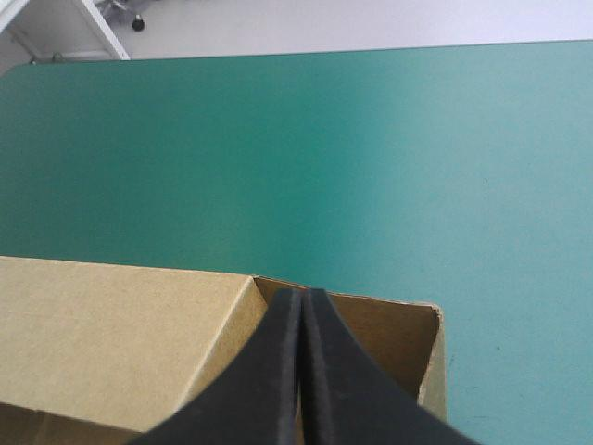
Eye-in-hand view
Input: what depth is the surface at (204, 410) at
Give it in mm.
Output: ~68 mm
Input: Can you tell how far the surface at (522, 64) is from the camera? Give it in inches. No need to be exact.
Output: ~22 in
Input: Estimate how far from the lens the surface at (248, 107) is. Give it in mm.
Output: ~631 mm
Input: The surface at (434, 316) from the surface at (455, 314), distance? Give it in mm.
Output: ~188 mm
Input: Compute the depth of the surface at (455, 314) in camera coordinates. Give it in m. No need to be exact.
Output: ~0.40 m
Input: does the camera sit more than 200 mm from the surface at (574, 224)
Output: yes
